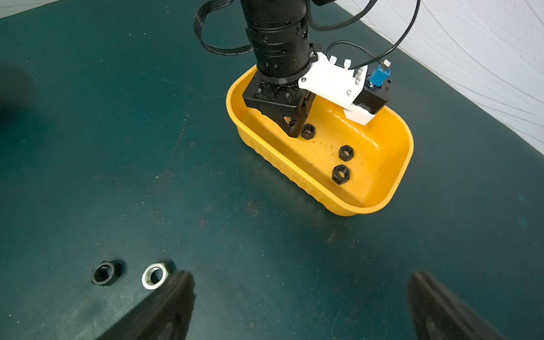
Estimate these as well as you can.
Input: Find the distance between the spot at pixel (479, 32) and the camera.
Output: 13.9 inches.
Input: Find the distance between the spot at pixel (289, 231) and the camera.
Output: 11.8 inches.
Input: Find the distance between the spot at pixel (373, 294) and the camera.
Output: 10.8 inches.
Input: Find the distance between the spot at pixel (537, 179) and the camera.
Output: 14.3 inches.
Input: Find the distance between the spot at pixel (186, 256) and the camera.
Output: 11.1 inches.
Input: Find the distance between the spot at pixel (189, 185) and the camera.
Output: 12.5 inches.
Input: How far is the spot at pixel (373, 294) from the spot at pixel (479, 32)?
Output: 18.0 inches.
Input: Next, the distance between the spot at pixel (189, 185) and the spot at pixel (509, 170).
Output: 21.6 inches.
